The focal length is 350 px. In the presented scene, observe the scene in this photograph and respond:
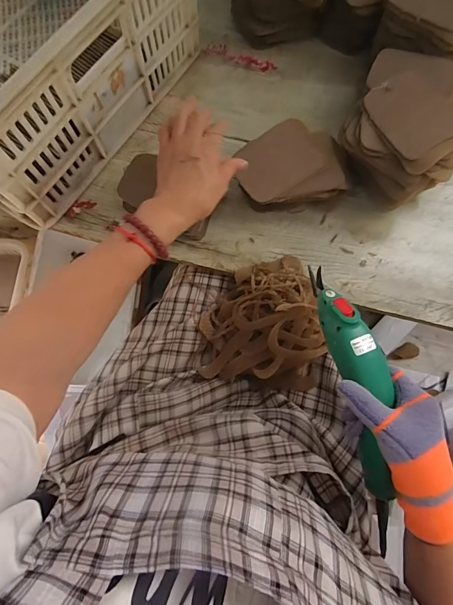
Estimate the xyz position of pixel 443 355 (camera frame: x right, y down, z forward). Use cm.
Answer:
(62.0, 15.1, 99.2)

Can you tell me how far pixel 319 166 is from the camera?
0.452 m

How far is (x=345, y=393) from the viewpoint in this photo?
1.079 ft

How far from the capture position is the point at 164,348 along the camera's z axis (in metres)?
0.466

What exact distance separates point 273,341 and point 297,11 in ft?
1.804

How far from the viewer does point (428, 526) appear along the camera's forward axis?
0.301 metres

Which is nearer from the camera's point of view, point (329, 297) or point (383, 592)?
point (383, 592)

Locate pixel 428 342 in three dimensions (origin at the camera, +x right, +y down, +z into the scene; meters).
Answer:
(0.592, 0.115, 1.013)

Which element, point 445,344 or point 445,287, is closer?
point 445,287

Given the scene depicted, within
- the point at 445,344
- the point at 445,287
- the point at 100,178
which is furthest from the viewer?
the point at 445,344

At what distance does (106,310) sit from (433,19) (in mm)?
594

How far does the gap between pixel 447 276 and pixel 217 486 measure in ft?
1.396

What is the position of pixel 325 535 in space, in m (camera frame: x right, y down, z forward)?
(0.072, 0.167, 0.261)

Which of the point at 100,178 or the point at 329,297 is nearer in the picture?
the point at 329,297

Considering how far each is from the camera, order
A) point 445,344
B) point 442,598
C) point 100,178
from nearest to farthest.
1. point 442,598
2. point 100,178
3. point 445,344

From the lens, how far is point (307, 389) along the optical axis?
47.5 cm

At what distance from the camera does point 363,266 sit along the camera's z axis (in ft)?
1.597

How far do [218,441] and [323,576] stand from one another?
17.4 centimetres

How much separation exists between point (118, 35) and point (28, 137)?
0.182 metres

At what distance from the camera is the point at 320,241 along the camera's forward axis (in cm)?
49.8

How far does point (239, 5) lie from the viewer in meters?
0.553

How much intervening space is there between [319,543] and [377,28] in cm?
68.0

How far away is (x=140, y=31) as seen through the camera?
0.452 meters
